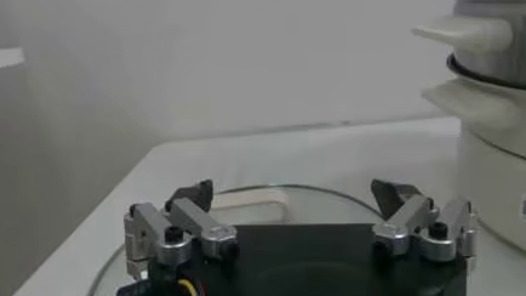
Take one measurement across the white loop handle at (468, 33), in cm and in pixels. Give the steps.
True size ≈ 8.1 cm
Edge pixels: (413, 28), (511, 37)
Size in the image = √((511 - 413)² + (37 - 28)²) = 98 px
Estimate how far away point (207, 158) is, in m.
0.626
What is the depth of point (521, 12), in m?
0.282
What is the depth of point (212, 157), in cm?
62.8
